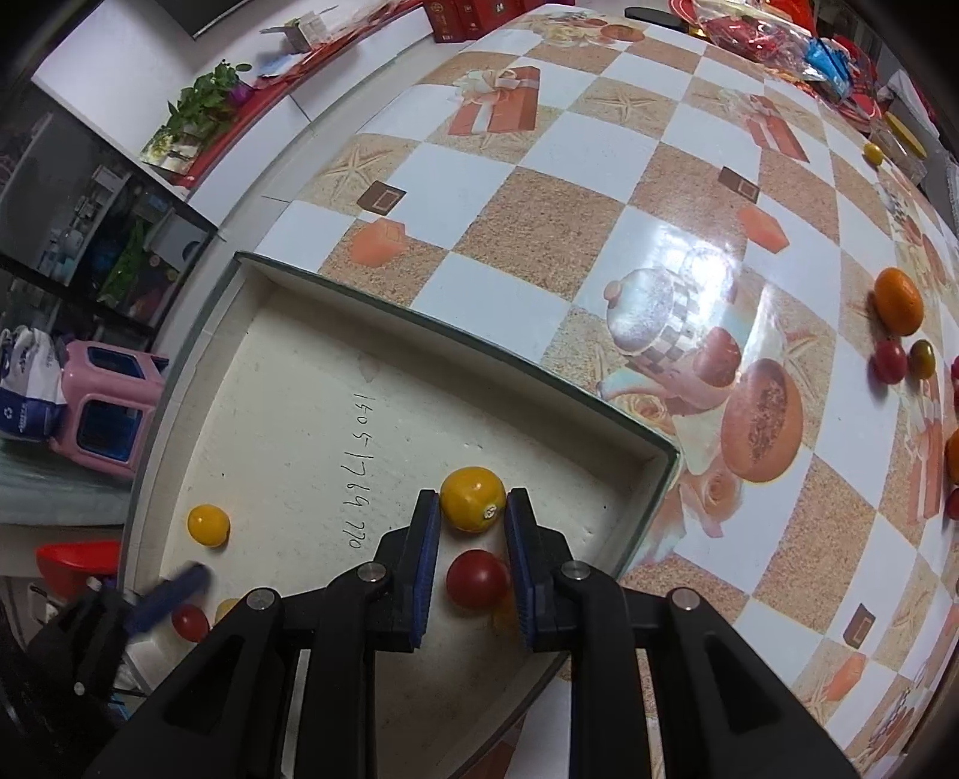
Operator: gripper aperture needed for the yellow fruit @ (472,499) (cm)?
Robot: 2.1 cm
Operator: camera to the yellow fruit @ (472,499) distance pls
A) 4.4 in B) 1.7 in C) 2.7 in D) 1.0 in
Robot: A
